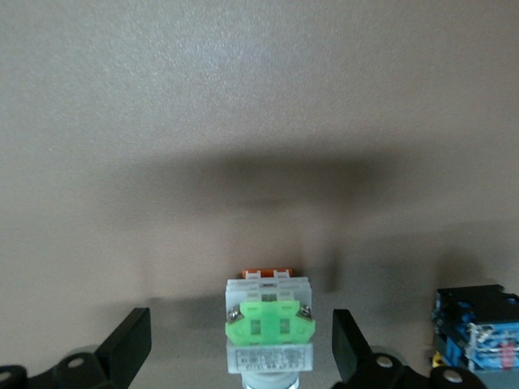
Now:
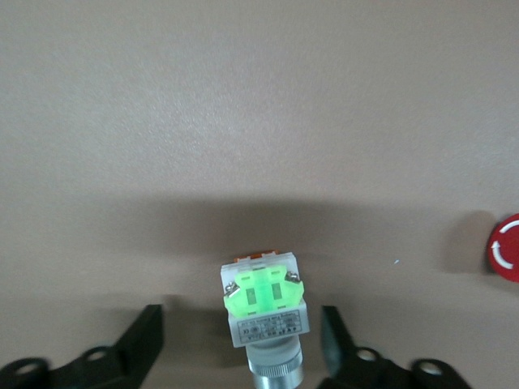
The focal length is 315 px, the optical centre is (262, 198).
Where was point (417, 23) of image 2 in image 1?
out of view
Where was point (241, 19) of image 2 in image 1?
out of view
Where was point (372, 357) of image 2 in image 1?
on the gripper
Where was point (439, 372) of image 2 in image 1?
on the gripper
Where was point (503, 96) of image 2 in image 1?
out of view
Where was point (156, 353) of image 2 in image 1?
on the gripper
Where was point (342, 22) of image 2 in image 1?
out of view
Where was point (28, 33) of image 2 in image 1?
out of view
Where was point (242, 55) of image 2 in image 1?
out of view
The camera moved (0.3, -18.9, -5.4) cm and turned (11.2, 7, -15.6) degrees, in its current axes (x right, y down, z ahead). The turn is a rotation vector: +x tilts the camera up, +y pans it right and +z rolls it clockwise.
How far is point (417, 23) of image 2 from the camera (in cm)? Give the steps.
In image 1: out of view, so can't triangulate
Estimated depth ≈ 16.8 cm
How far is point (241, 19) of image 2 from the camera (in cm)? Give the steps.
In image 1: out of view, so can't triangulate
Estimated depth ≈ 16.2 cm
